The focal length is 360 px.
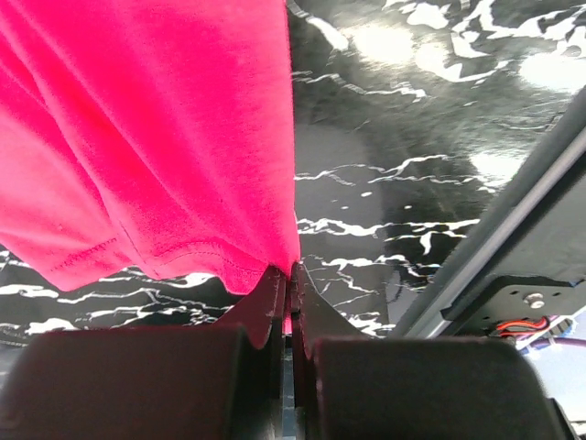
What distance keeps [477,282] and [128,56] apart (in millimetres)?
292

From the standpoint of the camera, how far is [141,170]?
0.527ft

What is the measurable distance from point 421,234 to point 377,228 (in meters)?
0.032

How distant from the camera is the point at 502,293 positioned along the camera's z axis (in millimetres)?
298

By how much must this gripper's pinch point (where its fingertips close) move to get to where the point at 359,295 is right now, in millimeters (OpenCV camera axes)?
(54, 38, 136)

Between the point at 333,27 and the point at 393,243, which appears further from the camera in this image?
the point at 393,243

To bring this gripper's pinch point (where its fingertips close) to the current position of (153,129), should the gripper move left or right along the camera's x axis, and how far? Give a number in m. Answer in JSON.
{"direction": "left", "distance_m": 0.055}

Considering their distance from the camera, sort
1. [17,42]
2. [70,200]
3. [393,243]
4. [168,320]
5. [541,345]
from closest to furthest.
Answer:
[541,345]
[17,42]
[70,200]
[393,243]
[168,320]

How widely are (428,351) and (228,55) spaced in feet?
0.398

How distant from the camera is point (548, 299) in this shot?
304 millimetres

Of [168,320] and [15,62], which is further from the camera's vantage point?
[168,320]

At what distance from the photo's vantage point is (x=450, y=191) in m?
0.209

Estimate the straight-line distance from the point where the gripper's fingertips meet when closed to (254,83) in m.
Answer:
0.074

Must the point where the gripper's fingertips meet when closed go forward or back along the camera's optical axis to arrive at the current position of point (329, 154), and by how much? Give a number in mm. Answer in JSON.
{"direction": "forward", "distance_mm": 35}

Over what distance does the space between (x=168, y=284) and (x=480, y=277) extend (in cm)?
24.5

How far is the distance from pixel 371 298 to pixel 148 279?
0.561ft

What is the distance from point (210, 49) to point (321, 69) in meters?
0.050

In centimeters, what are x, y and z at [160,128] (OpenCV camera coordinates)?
(-5.4, -3.8, 14.4)

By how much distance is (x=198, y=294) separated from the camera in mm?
268

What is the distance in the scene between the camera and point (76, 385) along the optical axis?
0.030m

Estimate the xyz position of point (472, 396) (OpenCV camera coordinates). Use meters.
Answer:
(0.015, 0.015, 0.030)

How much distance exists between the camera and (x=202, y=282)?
10.10 inches

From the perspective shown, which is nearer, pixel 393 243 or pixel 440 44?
pixel 440 44

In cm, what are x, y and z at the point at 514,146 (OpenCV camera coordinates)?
(11.7, -4.1, 18.9)

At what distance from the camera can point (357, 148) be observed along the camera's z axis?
0.599 ft

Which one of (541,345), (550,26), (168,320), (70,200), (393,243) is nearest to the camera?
(541,345)

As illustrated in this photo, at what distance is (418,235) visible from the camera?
237 mm
